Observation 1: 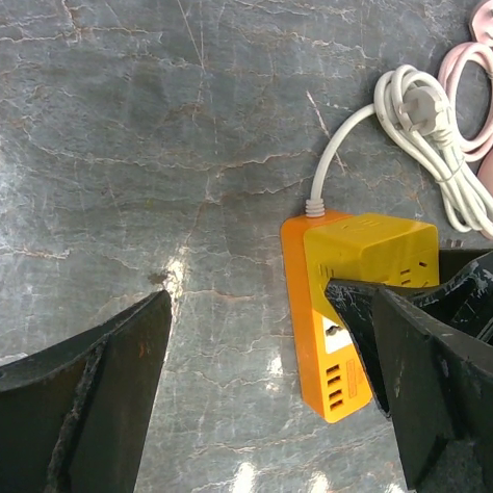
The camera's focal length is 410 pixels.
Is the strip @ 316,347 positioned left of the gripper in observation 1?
No
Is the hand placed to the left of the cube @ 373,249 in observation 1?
Yes
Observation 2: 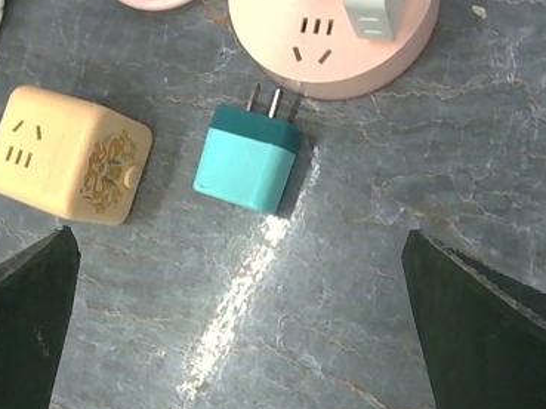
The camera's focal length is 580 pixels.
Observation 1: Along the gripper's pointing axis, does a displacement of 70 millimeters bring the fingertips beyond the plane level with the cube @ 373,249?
Yes
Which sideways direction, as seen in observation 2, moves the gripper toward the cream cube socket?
Left
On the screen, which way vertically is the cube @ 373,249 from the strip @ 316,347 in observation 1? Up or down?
Up
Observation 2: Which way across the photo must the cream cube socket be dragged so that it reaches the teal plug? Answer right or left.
Right
